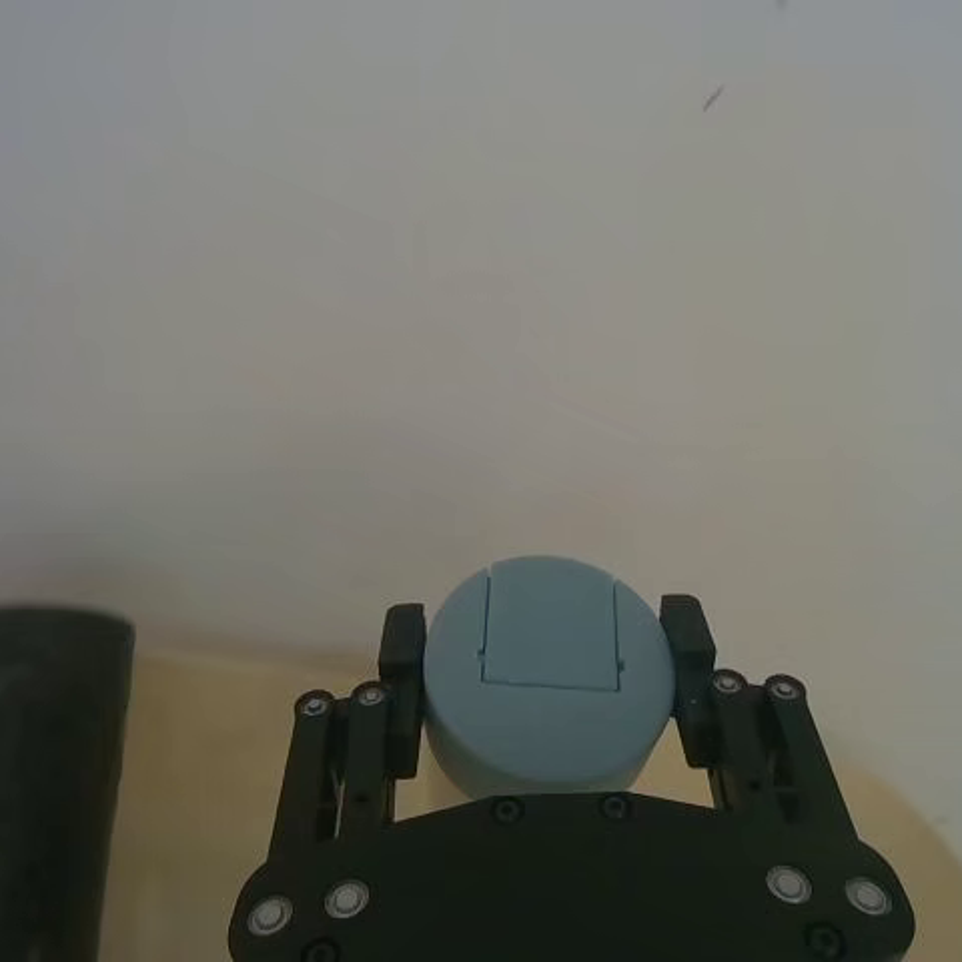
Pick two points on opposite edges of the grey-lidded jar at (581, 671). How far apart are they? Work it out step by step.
True span: about 4.7 cm
Opposite edges: (426, 681), (670, 666)
Span in pixels = sqrt((670 - 426)^2 + (681 - 666)^2) = 244 px
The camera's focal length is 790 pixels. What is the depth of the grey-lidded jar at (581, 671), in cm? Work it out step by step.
Depth = focal length * true span / span in pixels = 790 * 4.7 / 244 = 15.2 cm
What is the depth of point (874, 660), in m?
0.259
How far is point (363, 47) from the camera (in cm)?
15.0
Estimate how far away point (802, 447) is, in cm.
20.7
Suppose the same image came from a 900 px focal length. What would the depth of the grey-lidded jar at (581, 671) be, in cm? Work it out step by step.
Depth = focal length * true span / span in pixels = 900 * 4.7 / 244 = 17.3 cm
